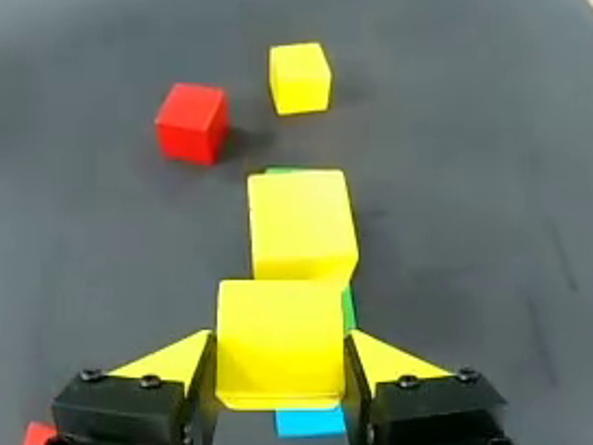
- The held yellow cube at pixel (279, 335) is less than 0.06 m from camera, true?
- Nope.
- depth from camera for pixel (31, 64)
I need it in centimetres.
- 28.6 cm.
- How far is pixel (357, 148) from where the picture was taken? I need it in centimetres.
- 25.8 cm.
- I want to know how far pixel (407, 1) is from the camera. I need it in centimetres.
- 33.3 cm.
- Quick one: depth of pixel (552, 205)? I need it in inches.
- 9.6 in.
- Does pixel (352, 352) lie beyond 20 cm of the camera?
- Nope.
